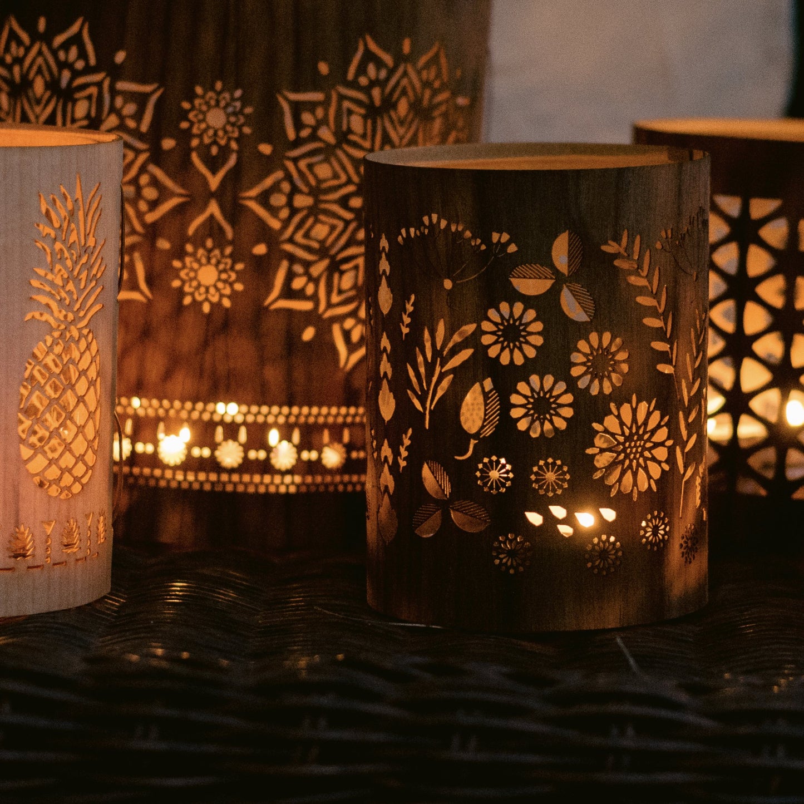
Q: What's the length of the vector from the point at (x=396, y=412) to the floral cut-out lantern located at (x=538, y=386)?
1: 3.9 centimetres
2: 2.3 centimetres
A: 1
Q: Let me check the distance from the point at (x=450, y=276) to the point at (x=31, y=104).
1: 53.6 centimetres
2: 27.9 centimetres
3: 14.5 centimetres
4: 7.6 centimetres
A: 3
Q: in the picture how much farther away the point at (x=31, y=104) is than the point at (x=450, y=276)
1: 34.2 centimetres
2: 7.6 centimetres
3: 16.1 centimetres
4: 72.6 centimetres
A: 2
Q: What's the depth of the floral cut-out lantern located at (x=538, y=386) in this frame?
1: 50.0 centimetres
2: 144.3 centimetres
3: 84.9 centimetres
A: 1
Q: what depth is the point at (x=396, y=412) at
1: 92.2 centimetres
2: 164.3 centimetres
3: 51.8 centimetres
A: 3
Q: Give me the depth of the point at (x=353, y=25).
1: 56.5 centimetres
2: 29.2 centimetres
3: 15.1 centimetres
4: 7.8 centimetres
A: 1
